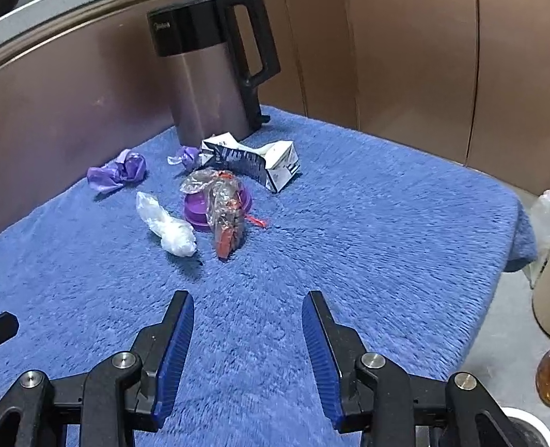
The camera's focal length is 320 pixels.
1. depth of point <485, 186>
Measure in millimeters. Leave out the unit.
324
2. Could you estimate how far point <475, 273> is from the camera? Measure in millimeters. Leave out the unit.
243
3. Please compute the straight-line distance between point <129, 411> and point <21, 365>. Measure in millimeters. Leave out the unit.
300
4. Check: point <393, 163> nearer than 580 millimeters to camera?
Yes
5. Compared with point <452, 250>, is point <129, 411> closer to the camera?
Yes
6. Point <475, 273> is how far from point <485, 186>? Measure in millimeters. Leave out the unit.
141
